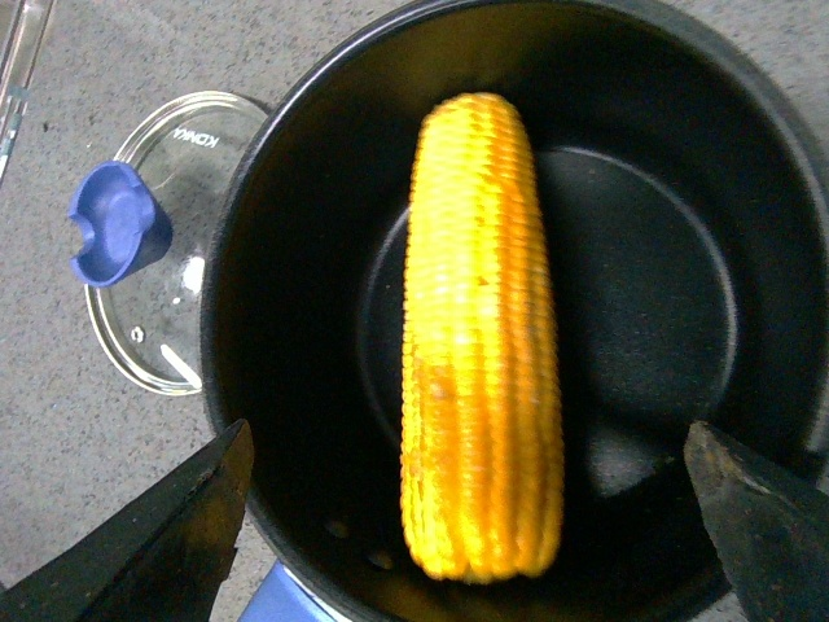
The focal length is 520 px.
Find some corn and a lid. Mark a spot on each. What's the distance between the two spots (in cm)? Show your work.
Corn: pixel (482, 473), depth ~ 15.0 cm
Lid: pixel (145, 210), depth ~ 23.9 cm
Difference in the image plane ~ 17.4 cm
Depth difference = 23.9 - 15.0 = 8.9 cm
Total distance = sqrt(difference in the image plane**2 + depth difference**2) = sqrt(17.4**2 + 8.9**2) = 19.5 cm
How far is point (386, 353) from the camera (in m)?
0.223
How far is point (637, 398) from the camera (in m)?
0.183
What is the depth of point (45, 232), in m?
0.367
